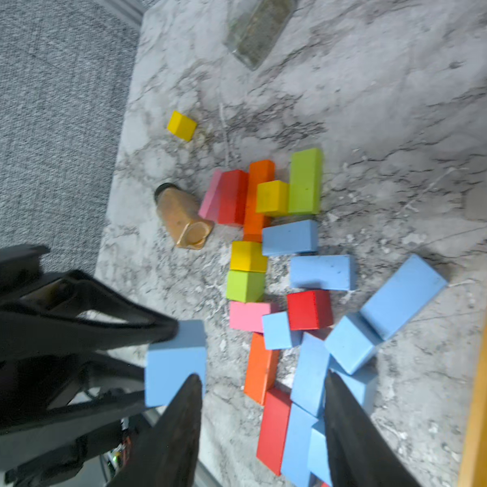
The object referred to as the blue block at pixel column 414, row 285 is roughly 6 centimeters long.
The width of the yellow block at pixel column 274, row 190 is 3 centimeters.
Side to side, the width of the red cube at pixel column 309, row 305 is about 4 centimeters.
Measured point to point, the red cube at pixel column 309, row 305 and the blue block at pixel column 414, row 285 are 8 centimeters apart.
